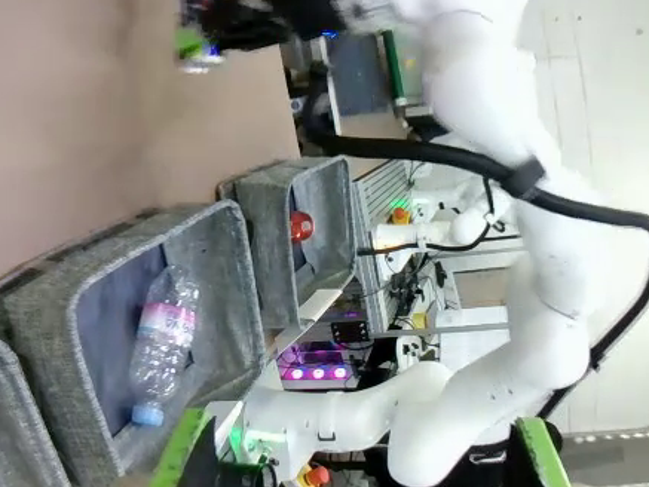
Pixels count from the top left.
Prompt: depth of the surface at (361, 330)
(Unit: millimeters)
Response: 2161mm

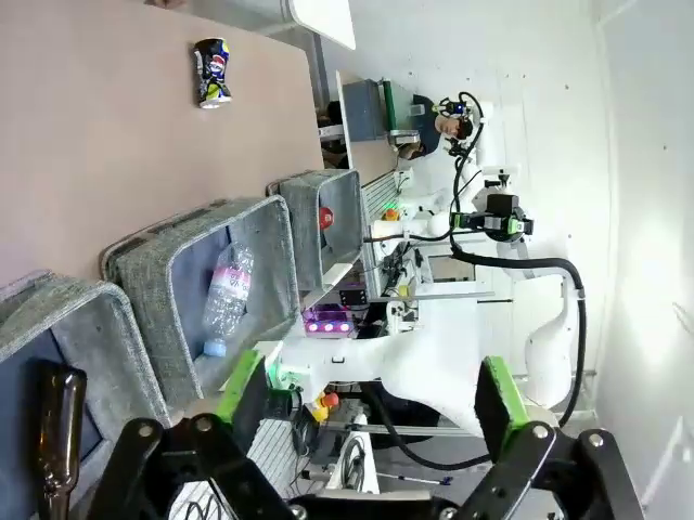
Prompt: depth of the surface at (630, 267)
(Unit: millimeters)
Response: 2941mm

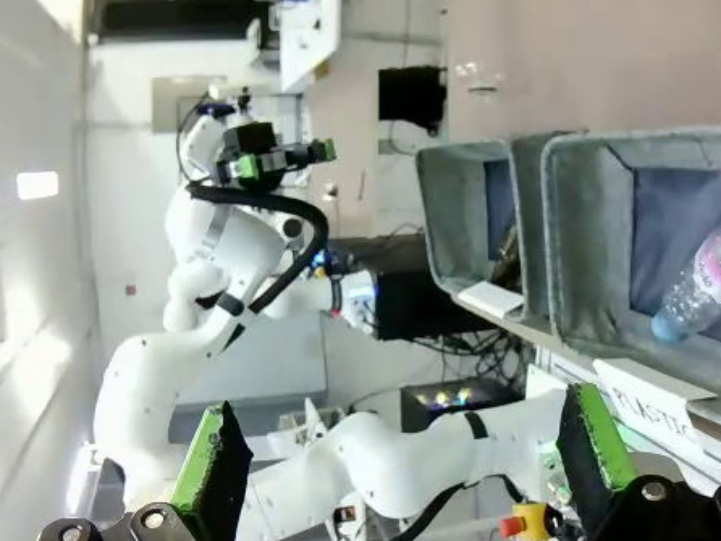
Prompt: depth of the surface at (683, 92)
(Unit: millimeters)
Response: 494mm

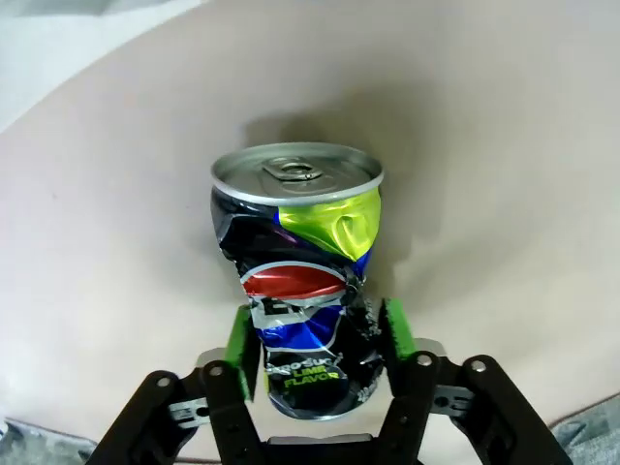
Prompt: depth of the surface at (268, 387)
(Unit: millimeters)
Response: 129mm

